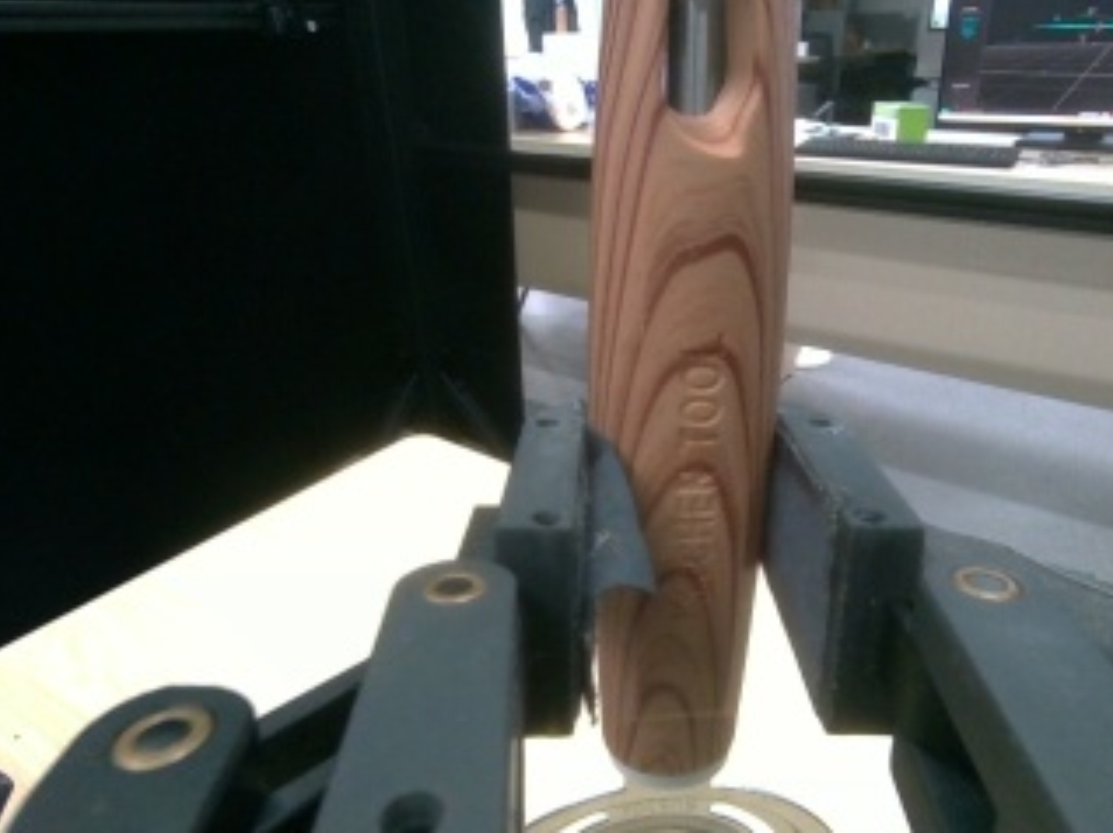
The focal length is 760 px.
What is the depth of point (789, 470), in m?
0.090
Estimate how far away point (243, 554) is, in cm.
58.8
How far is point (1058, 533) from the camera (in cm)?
138.1
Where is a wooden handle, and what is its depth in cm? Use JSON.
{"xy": [694, 173], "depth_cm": 8.2}
